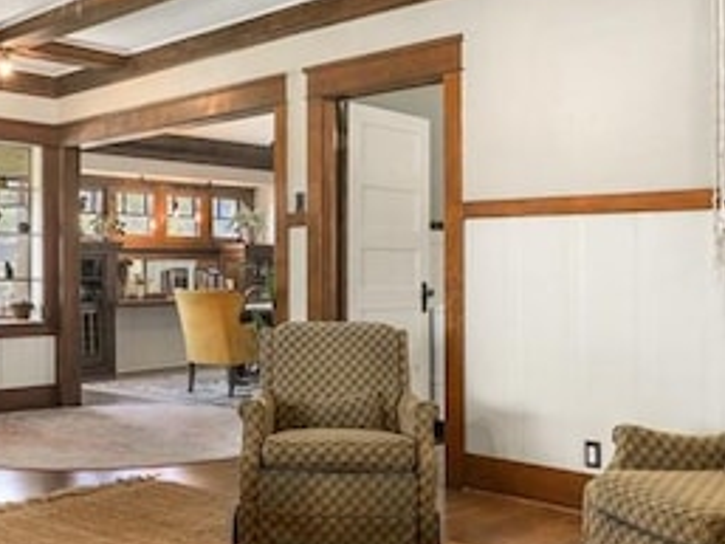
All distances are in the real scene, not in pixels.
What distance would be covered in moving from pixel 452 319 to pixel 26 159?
14.1ft

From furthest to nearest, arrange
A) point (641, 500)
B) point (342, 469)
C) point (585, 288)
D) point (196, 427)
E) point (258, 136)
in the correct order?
point (258, 136) → point (196, 427) → point (585, 288) → point (342, 469) → point (641, 500)

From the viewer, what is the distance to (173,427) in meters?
6.35

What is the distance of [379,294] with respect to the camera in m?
5.56

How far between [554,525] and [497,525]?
0.79 feet

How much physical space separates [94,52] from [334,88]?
84.3 inches

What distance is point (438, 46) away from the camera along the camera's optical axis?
4.80m

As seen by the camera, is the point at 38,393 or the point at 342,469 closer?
the point at 342,469

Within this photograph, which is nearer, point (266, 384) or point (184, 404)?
point (266, 384)

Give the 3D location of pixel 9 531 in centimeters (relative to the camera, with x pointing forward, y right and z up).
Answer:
(367, -146, -107)

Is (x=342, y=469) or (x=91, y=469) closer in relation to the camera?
(x=342, y=469)

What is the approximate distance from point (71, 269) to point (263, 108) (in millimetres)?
2558

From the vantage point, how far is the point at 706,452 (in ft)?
10.4

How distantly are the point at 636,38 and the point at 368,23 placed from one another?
1.59m

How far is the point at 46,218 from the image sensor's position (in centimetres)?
722

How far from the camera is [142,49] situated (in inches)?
255

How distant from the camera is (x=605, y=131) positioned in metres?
4.21

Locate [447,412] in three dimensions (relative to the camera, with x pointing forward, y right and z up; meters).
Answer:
(4.76, 0.42, -0.72)

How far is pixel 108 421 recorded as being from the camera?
6.53m

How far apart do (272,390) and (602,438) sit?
1.50 m

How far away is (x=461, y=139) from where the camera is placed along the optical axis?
186 inches

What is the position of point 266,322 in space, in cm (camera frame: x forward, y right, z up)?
(819, -88, -46)

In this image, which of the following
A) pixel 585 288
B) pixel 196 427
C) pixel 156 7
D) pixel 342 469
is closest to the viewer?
pixel 342 469
